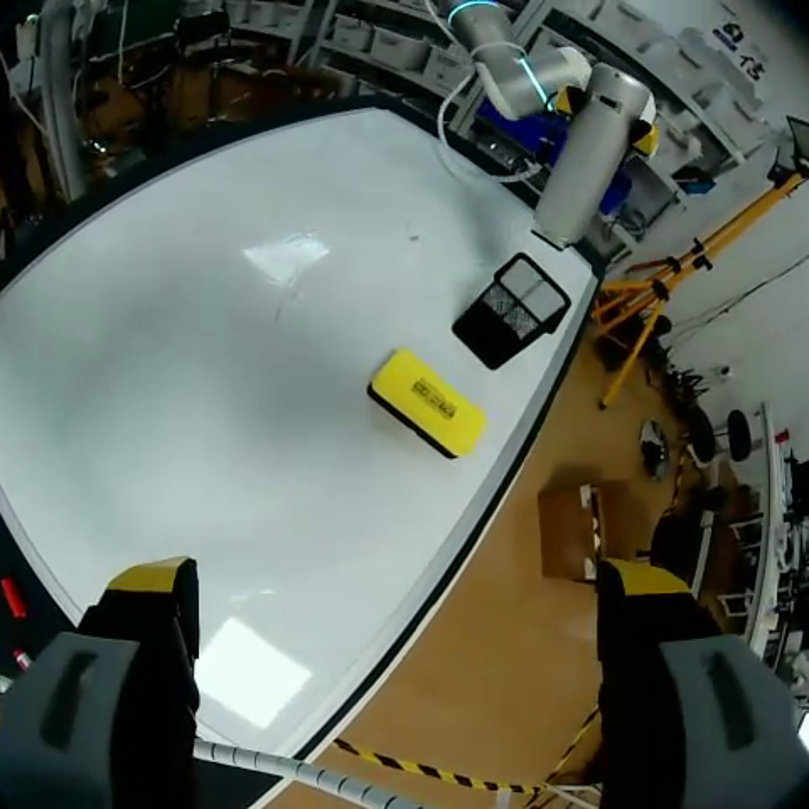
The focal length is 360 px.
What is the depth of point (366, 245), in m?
0.39
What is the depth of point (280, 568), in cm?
25.3
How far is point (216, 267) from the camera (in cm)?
31.7
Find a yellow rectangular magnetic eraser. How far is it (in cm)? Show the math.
Pixel: (407, 386)
Edges: (383, 368), (475, 444)
Size in pixels = √((475 - 383)² + (444 - 368)²) = 119 px
Actual size ≈ 11.0 cm
Depth = focal length · actual size / size in pixels = 360 · 11.0 / 119 = 33.3 cm
